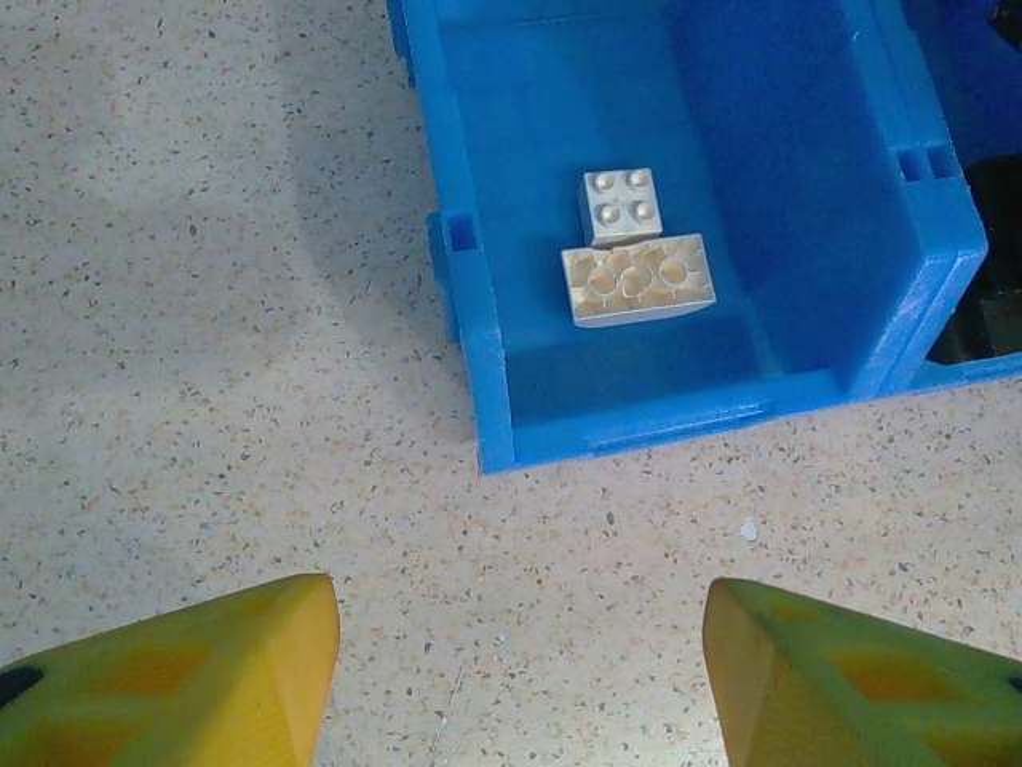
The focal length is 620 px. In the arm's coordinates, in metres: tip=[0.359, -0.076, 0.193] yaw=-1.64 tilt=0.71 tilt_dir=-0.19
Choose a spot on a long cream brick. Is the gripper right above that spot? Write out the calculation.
Long cream brick: at (637, 280)
Spot straight below the gripper: (480, 556)
Error right in the image: about 0.066 m
Error up in the image: about 0.118 m
Image right, in the arm's axes = (cos(yaw), sin(yaw)) = (cos(-1.64), sin(-1.64)) = (-0.069, -0.998)
Image up, in the arm's axes = (-sin(yaw), cos(yaw)) = (0.998, -0.069)
Move = error right * image right + error up * image up = 0.066 * (-0.069, -0.998) + 0.118 * (0.998, -0.069) = (0.113, -0.074) m
Goal = tip + move = (0.359, -0.076) + (0.113, -0.074) = (0.472, -0.150) m
Distance to move = sqrt(0.113^2 + (-0.074)^2) = 0.135 m
Lined up (within 0.02 m)? 0.135 >= 0.02, so no
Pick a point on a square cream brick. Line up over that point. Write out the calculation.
Square cream brick: at (618, 203)
Spot straight below the gripper: (480, 556)
Error right in the image: about 0.058 m
Error up in the image: about 0.154 m
Image right, in the arm's axes = (cos(yaw), sin(yaw)) = (cos(-1.64), sin(-1.64)) = (-0.069, -0.998)
Image up, in the arm's axes = (-sin(yaw), cos(yaw)) = (0.998, -0.069)
Move = error right * image right + error up * image up = 0.058 * (-0.069, -0.998) + 0.154 * (0.998, -0.069) = (0.150, -0.069) m
Goal = tip + move = (0.359, -0.076) + (0.150, -0.069) = (0.509, -0.145) m
Distance to move = sqrt(0.150^2 + (-0.069)^2) = 0.165 m
Lined up already (within 0.02 m)? 0.165 >= 0.02, so no
